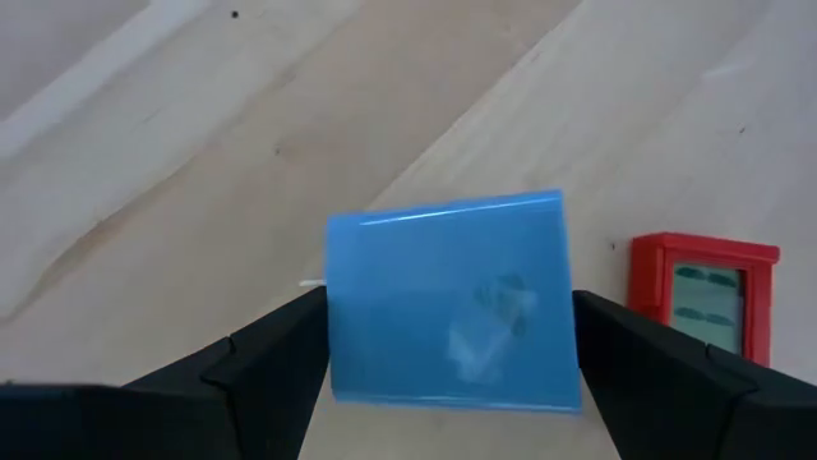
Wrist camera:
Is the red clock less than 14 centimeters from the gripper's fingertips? Yes
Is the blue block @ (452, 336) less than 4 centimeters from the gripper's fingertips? Yes
